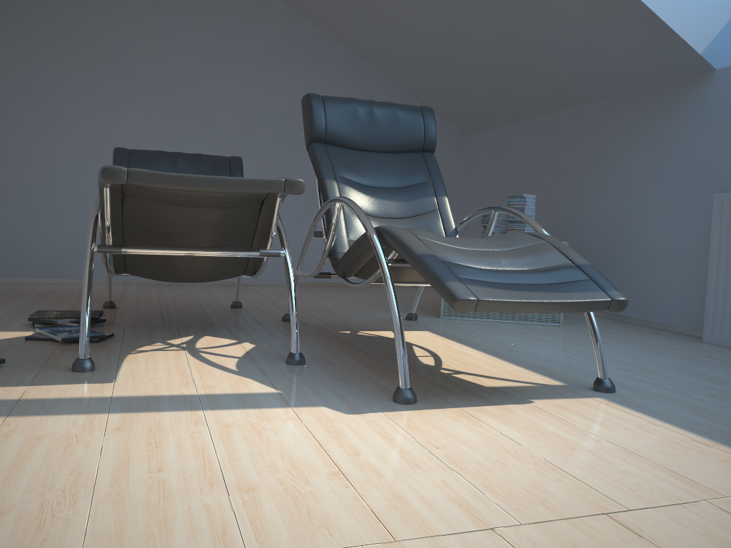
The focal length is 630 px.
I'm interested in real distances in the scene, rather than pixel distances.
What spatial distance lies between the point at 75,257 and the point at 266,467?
14.4ft

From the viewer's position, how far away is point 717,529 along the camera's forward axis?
3.86 feet

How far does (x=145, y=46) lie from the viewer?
522 centimetres

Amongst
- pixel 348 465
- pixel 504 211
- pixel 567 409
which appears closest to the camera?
pixel 348 465

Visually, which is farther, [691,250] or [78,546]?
[691,250]

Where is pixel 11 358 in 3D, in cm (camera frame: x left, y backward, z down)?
(132, -236, 32)

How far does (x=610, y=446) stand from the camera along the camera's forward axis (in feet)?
5.34

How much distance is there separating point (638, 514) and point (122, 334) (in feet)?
7.93

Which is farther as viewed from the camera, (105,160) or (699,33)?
(105,160)

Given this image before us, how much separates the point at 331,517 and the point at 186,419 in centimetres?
69

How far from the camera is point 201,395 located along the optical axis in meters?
1.96

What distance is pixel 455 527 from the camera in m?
1.14

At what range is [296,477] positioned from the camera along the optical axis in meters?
1.34

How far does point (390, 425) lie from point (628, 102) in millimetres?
3320

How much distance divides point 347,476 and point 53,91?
4.79m

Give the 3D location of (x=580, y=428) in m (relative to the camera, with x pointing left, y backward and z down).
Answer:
(-0.60, -1.77, 0.43)

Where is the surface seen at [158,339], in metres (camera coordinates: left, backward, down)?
(0.94, -2.88, 0.30)

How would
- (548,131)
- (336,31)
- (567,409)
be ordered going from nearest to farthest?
(567,409)
(548,131)
(336,31)

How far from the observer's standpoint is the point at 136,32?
519 centimetres

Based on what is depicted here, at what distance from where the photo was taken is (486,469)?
1.43 metres

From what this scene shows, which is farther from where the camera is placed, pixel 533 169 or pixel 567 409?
pixel 533 169

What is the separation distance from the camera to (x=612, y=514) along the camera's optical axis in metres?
1.22

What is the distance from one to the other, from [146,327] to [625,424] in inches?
91.0
